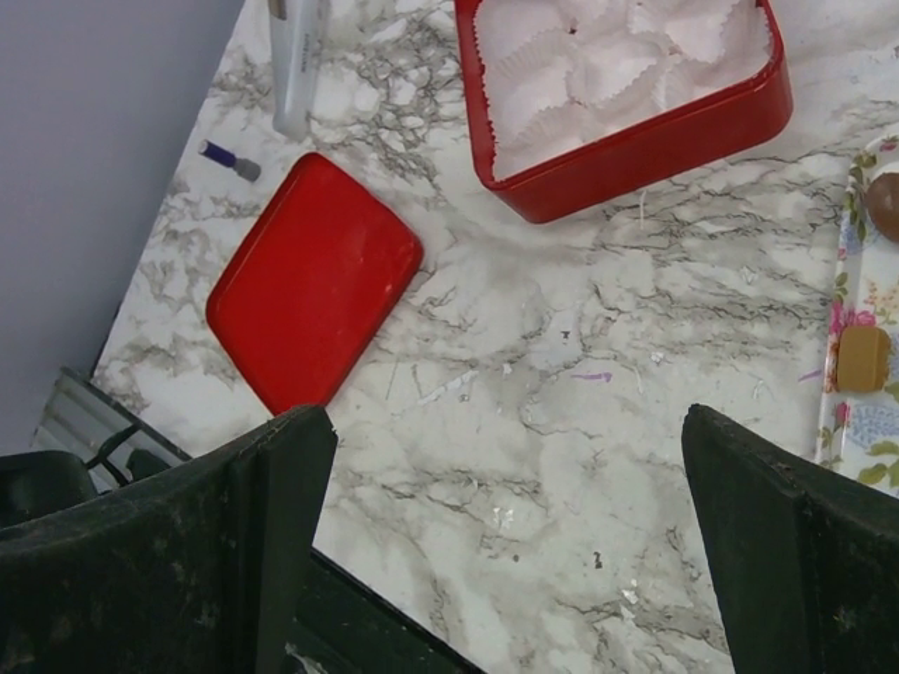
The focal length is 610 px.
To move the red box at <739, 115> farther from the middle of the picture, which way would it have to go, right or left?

Right.

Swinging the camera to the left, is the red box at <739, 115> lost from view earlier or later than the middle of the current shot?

Earlier.

